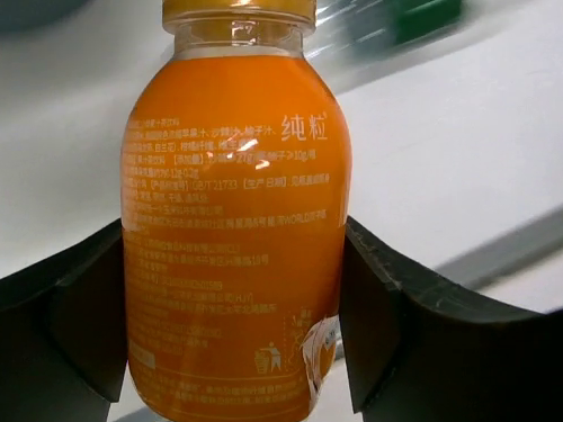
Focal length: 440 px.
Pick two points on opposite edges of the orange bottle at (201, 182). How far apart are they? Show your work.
True size ≈ 5.9 cm
Endpoints: (121, 182), (349, 182)
Apparent size = 349 − 121 = 228 px
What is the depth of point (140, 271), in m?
0.11
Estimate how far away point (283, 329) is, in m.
0.10
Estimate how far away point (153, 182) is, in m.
0.10
